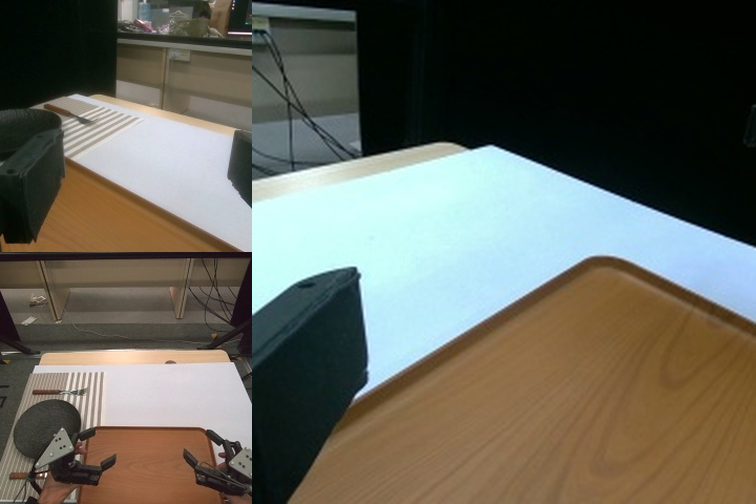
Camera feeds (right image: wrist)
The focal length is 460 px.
Comparing the spot at pixel column 441, row 270 and the tray seen at column 593, row 399, the smaller distance from the camera belongs to the tray seen at column 593, row 399.
Between the spot at pixel column 629, row 112 and the spot at pixel column 305, row 110, the more distant from the lens is the spot at pixel column 305, row 110.
The scene depth at the spot at pixel column 716, row 175 is 890 mm.
